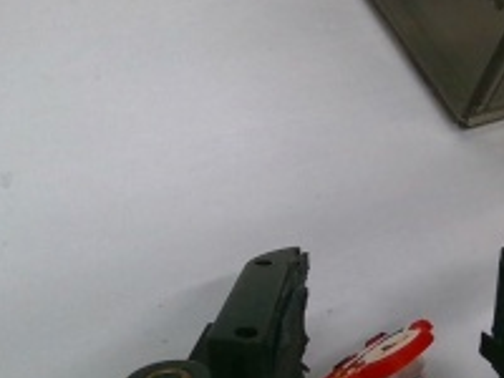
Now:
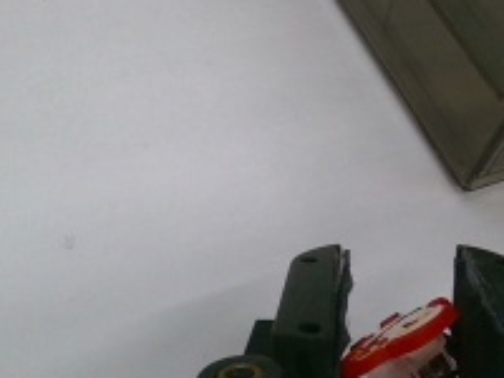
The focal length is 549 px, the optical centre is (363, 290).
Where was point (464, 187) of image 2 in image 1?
[461, 124]
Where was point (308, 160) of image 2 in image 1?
[285, 96]
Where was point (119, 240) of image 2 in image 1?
[67, 182]
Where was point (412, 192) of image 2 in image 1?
[402, 132]
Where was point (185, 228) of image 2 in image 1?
[143, 169]
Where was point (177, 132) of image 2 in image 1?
[137, 67]
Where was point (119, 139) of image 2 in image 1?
[71, 74]
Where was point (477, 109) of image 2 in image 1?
[473, 29]
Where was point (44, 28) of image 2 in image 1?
out of view
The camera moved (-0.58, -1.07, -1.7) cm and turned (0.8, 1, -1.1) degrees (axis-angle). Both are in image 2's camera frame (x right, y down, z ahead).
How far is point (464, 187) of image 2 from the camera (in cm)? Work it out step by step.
Same point in image 1: (461, 124)
Lens distortion: small
Corrected for the turn = (461, 124) rotated by (-0.8, -1, 1.1) degrees = (454, 135)
Shift in y = 135 - 187 = -52 px
Pixels from centre = 135 - 290 = -155 px
Depth = (focal length · move down - pixels from centre · move ahead) / shift = (549 · (-1.07) - (-155) · (-1.7)) / (-52) = (-587.43 - 263.5) / (-52) = -850.93 / (-52) = 16.4 cm
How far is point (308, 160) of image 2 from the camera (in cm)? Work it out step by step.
Same point in image 1: (285, 96)
Lens distortion: small
Corrected for the turn = (285, 96) rotated by (-0.8, -1, 1.1) degrees = (279, 103)
Shift in y = 103 - 160 = -57 px
Pixels from centre = 103 - 290 = -187 px
Depth = (focal length · move down - pixels from centre · move ahead) / shift = (549 · (-1.07) - (-187) · (-1.7)) / (-57) = (-587.43 - 317.9) / (-57) = -905.33 / (-57) = 15.9 cm
